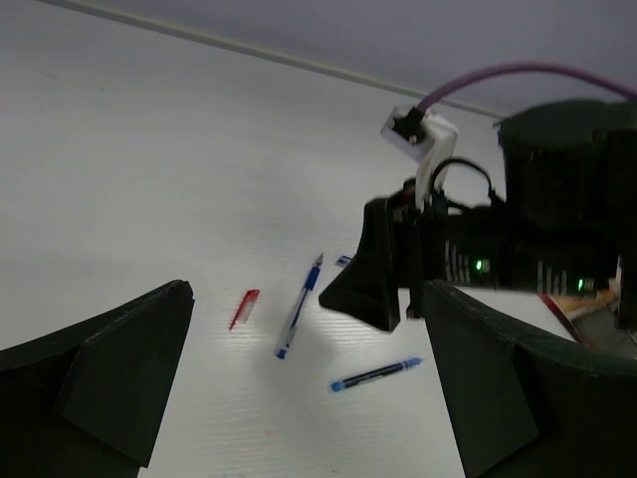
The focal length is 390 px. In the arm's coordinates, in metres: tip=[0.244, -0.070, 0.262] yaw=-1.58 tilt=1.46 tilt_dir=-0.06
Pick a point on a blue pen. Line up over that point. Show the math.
Blue pen: pixel (284, 348)
Where the gripper would land: (218, 402)
Offset right in the picture ≈ 0.058 m
Offset up in the picture ≈ 0.056 m
Picture right, in the arm's axes = (cos(yaw), sin(yaw)) = (cos(-1.58), sin(-1.58)) = (-0.009, -1.000)
Picture up, in the arm's axes = (-sin(yaw), cos(yaw)) = (1.000, -0.009)
Move = offset right × picture right + offset up × picture up = 0.058 × (-0.009, -1.000) + 0.056 × (1.000, -0.009) = (0.055, -0.059) m
Target = tip + move = (0.244, -0.070) + (0.055, -0.059) = (0.299, -0.129) m
Length of the move = √(0.055² + (-0.059)²) = 0.081 m
Already lined up (within 0.02 m)? 0.081 ≥ 0.02, so no
